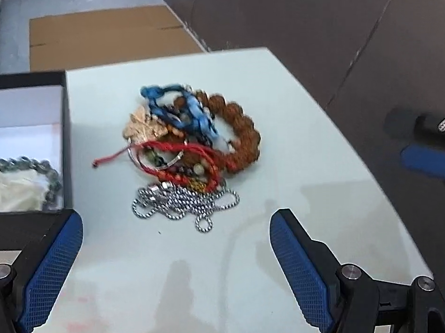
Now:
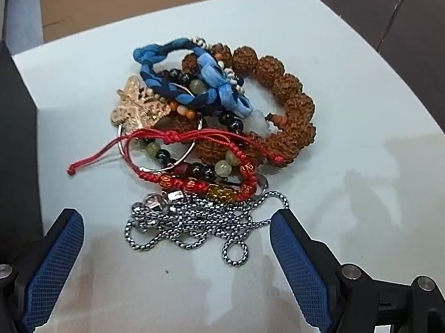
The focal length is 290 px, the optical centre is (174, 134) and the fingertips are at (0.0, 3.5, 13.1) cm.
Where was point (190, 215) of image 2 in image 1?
[176, 197]
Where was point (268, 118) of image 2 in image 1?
[229, 142]
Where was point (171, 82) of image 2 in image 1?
[169, 113]
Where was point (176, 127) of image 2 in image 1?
[170, 142]
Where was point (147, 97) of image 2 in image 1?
[151, 121]
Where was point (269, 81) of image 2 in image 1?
[231, 118]
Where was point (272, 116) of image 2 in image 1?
[231, 141]
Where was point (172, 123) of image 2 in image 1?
[167, 139]
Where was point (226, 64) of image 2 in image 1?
[203, 104]
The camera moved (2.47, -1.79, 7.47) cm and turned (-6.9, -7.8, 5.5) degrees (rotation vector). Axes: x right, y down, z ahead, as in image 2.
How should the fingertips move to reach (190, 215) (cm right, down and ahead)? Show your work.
In image 1: (176, 197)
Lens distortion: small
With the camera's turn undone = (176, 197) rotated by (6.9, 7.8, -5.5) degrees = (220, 159)
Shift in y = 159 − 215 = -56 px
Pixels from centre = 159 − 134 = 25 px
Depth = (focal length × move down − pixels from centre × move ahead) / shift = (290 × (-1.79) − 25 × 7.47) / (-56) = (-519.1 − 186.75) / (-56) = -705.85 / (-56) = 12.6 cm
Right of the camera = (x − centre x) × depth / focal length = (190 − 174) × 12.6 / 290 = 0.7 cm
Down from the camera = (y − centre y) × depth / focal length = (215 − 134) × 12.6 / 290 = 3.5 cm
Offset = (right, down, depth) − fingertips = (0.7, 3.5, 12.6) − (0.0, 3.5, 13.1) = (0.7, 0.0, -0.5) cm
Would closing now pinch that exact spot? yes
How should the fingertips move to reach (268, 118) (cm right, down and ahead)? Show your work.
In image 1: (229, 142)
Lens distortion: small
With the camera's turn undone = (229, 142) rotated by (6.9, 7.8, -5.5) degrees = (270, 99)
Shift in y = 99 − 118 = -19 px
Pixels from centre = 99 − 134 = -35 px
Depth = (focal length × move down − pixels from centre × move ahead) / shift = (290 × (-1.79) − (-35) × 7.47) / (-19) = (-519.1 − (-261.45)) / (-19) = -257.65 / (-19) = 13.6 cm
Right of the camera ≈ 4.6 cm
Down from the camera ≈ -0.8 cm
Offset = (right, down, depth) − fingertips = (4.6, -0.8, 13.6) − (0.0, 3.5, 13.1) = (4.6, -4.3, 0.5) cm
Would closing now pinch that exact spot? no
